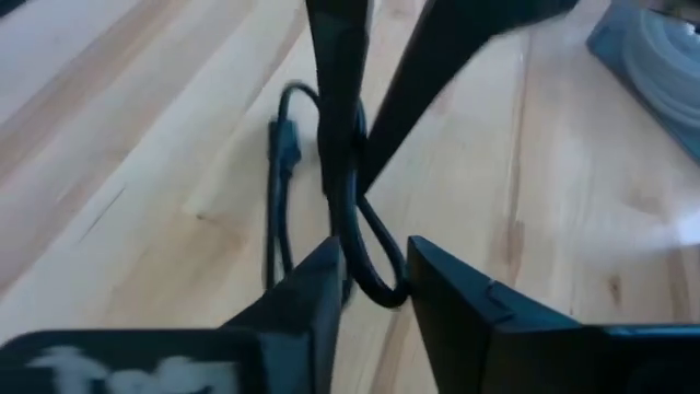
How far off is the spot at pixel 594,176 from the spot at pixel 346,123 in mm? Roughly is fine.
235 mm
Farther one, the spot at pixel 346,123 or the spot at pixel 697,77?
I think the spot at pixel 697,77.
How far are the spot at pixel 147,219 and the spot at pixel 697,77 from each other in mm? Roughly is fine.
My estimate is 393 mm.
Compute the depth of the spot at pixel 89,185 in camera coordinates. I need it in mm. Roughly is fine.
Around 197 mm.
